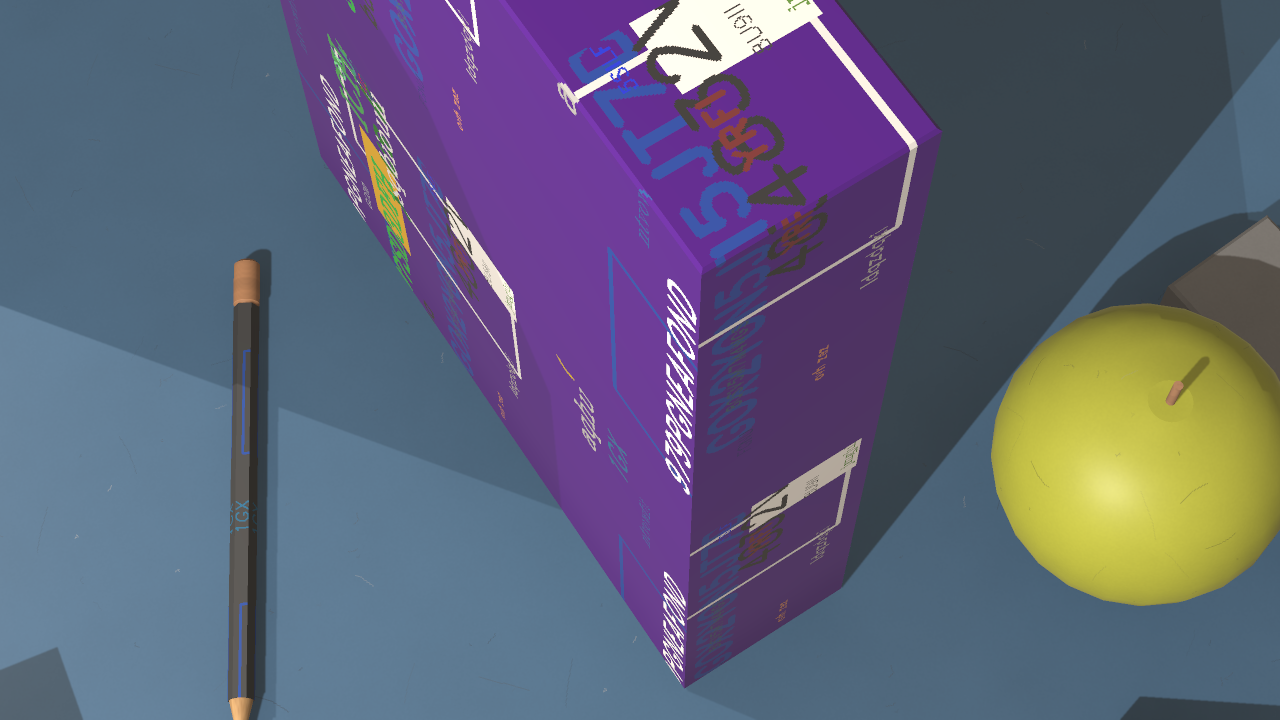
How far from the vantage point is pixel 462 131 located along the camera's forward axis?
54.3 centimetres

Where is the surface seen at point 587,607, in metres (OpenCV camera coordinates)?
(-0.015, 0.068, 0.682)

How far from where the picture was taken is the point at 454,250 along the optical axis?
62.7 centimetres

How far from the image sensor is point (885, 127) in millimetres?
442

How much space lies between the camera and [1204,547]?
24.71 inches

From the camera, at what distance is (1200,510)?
62.3 cm

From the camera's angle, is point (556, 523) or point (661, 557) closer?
point (661, 557)

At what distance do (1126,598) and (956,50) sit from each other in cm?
19.1

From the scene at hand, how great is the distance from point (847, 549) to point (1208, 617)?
0.108m

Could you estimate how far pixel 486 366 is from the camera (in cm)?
67.7

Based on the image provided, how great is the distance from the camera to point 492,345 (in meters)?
0.651

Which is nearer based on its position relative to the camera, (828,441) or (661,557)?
(828,441)

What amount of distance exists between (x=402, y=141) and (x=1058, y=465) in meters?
0.186

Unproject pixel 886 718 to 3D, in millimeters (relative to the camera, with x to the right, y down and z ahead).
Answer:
(67, 97, 669)

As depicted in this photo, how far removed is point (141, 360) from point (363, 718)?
0.126 m

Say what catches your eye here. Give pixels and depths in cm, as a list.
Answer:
- box (649, 265): 46.0 cm

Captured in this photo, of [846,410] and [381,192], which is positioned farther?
[381,192]

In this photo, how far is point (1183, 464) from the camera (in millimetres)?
621
